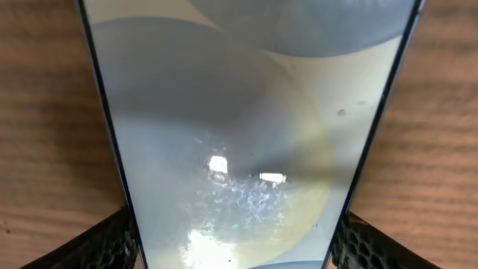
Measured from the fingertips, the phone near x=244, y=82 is 6 centimeters away.
